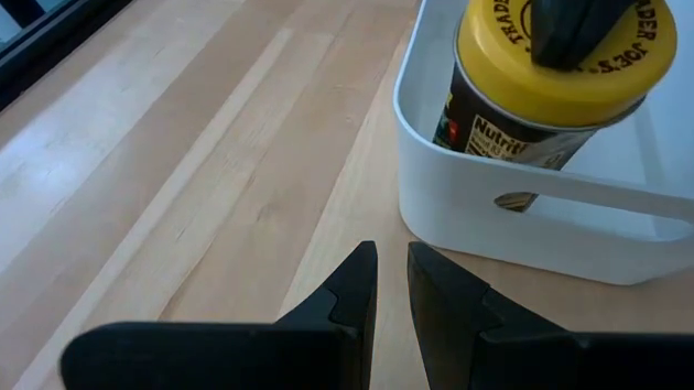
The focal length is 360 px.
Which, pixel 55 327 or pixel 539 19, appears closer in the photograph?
pixel 539 19

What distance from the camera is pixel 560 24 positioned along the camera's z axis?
0.081 meters

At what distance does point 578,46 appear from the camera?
0.267ft

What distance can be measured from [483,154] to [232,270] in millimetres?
127

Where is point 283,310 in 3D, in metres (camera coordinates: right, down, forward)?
(-0.029, 0.053, 0.164)

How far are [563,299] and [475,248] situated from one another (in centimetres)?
4.7

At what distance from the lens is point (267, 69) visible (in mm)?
254

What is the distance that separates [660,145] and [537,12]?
0.150m

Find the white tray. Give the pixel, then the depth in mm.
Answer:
[456,205], 131 mm

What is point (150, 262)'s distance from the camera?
179 millimetres

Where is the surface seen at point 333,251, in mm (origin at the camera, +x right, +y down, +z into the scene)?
(-7, 28, 178)

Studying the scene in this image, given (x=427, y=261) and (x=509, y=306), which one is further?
(x=427, y=261)

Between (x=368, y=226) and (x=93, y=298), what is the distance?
0.139 m

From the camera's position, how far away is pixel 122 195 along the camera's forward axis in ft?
0.664

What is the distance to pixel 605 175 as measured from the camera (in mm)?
190

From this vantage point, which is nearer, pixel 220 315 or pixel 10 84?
pixel 220 315

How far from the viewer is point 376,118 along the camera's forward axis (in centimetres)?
22.5

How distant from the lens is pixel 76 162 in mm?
217

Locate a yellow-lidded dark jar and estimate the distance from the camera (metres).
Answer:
(544, 95), 0.085 metres
